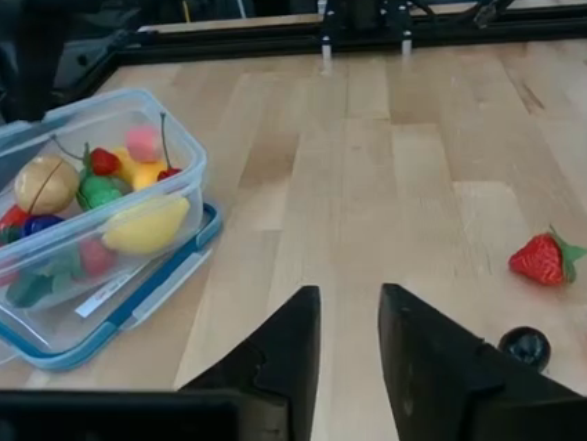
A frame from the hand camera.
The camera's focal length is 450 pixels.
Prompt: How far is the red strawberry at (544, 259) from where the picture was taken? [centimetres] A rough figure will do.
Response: 28 cm

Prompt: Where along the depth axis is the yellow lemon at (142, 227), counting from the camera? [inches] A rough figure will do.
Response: 12 in

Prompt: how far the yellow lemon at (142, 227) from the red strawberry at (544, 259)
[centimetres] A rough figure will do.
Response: 26 cm

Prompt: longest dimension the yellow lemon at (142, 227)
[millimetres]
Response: 55 mm

